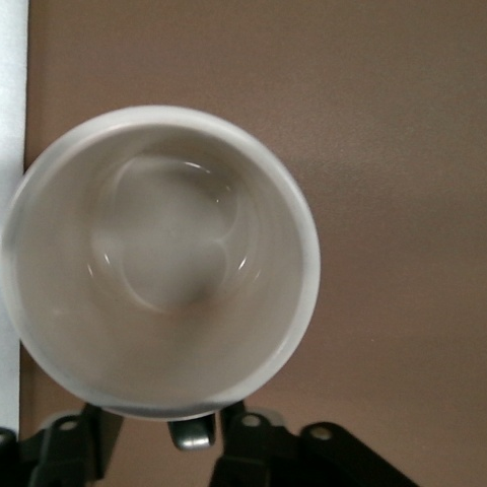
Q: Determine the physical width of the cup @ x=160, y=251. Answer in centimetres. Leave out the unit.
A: 11.0
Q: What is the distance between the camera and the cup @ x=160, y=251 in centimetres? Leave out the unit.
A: 20.0
